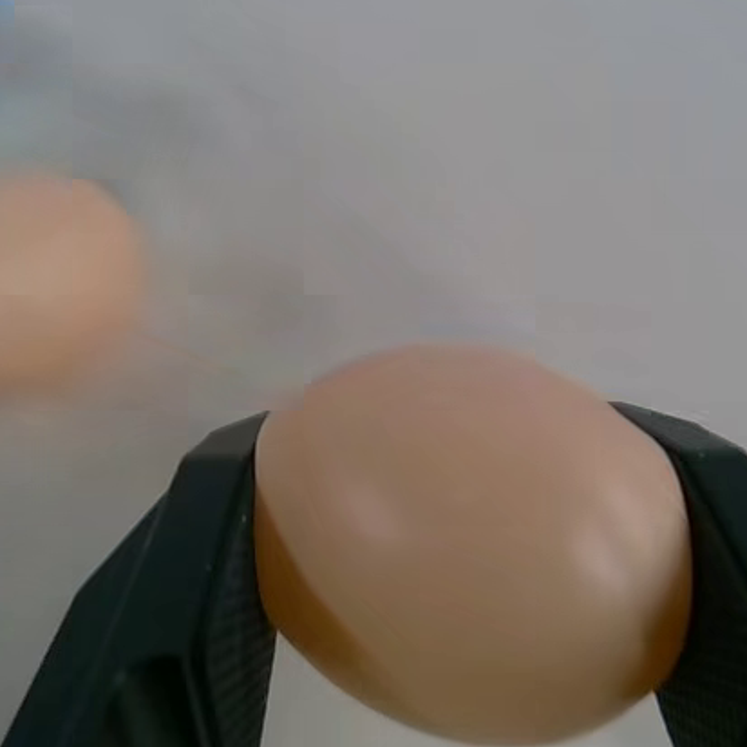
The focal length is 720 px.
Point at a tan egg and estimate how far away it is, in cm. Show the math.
Location: (474, 530)
Opposite edges: (257, 545), (688, 545)
Size in the image = 688 - 257 = 431 px
Physical size ≈ 4.3 cm
Distance = focal length · physical size / size in the image = 720 · 4.3 / 431 = 7.2 cm
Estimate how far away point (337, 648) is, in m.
0.069
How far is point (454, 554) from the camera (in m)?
0.066
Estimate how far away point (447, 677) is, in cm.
6.7
